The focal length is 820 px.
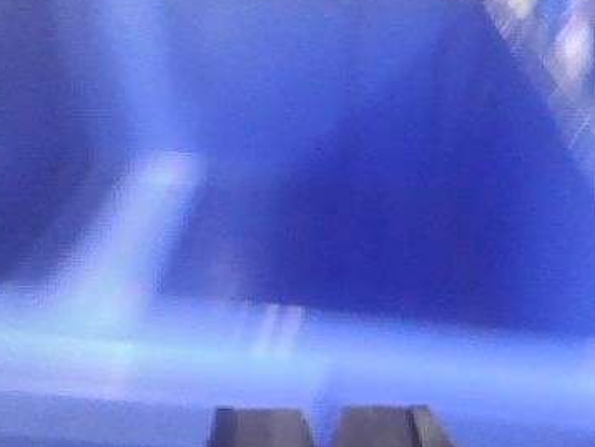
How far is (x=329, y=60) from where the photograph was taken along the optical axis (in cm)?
62.8

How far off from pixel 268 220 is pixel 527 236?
0.724ft

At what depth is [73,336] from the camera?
18.7cm

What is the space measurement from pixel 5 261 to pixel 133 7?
0.220 metres

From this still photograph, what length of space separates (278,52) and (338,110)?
64mm

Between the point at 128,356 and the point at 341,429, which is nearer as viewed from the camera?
the point at 341,429

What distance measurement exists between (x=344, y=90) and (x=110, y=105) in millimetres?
186

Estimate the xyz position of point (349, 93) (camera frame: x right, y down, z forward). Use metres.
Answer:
(0.041, -0.100, 0.637)

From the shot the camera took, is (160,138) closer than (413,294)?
No

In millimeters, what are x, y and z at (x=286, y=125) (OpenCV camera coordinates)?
(-8, -78, 655)

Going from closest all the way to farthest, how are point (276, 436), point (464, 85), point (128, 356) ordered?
1. point (276, 436)
2. point (128, 356)
3. point (464, 85)

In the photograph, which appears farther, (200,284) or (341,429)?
(200,284)

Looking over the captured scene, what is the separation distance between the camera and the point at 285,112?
2.131 feet

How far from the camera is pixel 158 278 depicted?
1.684 feet

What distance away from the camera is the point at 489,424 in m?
0.190

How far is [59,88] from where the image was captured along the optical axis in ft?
2.080

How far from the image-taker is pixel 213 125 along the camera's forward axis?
2.164 ft

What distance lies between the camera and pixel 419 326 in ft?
1.605

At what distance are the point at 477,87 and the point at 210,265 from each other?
0.232 meters

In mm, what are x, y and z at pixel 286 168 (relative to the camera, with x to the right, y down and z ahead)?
(-9, -44, 665)

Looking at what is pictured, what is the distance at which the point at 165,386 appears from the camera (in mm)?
185

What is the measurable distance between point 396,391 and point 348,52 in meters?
0.470

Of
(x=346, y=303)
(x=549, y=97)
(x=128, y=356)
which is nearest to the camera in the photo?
(x=128, y=356)
